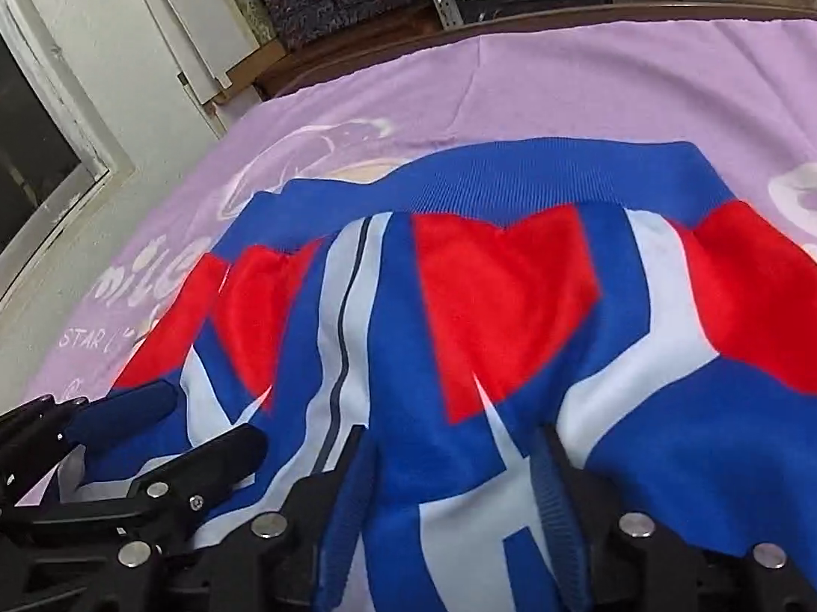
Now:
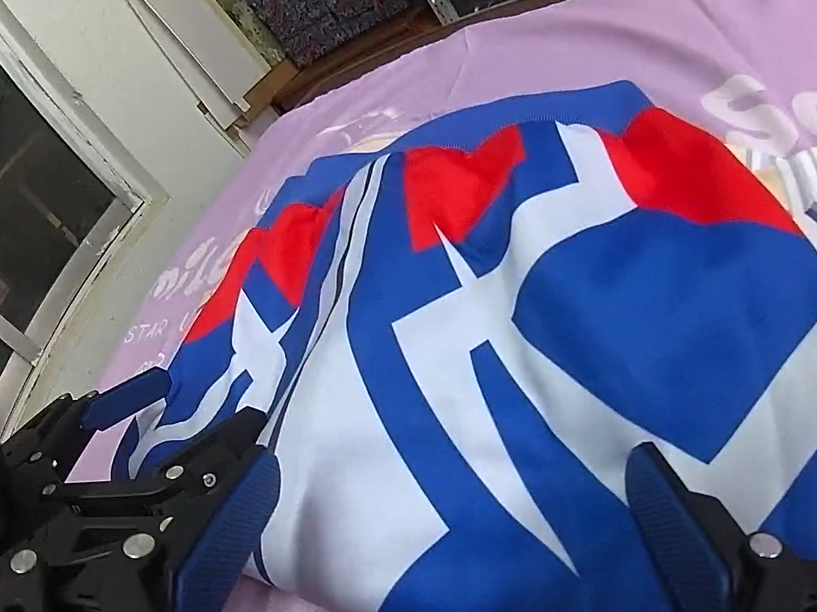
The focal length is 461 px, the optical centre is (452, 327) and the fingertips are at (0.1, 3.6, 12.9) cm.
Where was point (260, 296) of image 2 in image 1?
[215, 367]
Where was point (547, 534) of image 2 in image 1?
out of view
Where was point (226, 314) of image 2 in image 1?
[171, 366]
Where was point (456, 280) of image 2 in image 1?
[498, 460]
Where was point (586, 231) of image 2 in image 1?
[663, 391]
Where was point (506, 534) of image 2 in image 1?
out of view
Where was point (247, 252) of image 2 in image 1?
[199, 294]
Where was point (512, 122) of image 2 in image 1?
[563, 195]
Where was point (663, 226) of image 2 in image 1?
[753, 392]
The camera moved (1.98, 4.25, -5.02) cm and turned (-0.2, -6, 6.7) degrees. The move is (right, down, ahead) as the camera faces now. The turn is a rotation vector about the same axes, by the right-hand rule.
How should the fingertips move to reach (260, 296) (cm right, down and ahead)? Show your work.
Same point in image 1: (215, 367)
Lens distortion: too large to triangulate
Estimated depth ≈ 22.9 cm
Right of the camera ≈ -10.1 cm
Down from the camera ≈ -1.6 cm
From the fingertips = (right, down, depth) - fingertips = (-10.1, -1.6, 22.9) - (0.1, 3.6, 12.9) = (-10.2, -5.2, 10.0) cm
Would the fingertips close on that exact spot? no
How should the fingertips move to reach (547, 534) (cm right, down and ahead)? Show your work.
Same point in image 1: out of view, so can't triangulate
Estimated depth ≈ 11.2 cm
Right of the camera ≈ 2.5 cm
Down from the camera ≈ 5.5 cm
From the fingertips = (right, down, depth) - fingertips = (2.5, 5.5, 11.2) - (0.1, 3.6, 12.9) = (2.4, 1.9, -1.7) cm
Would the fingertips close on that exact spot? maybe
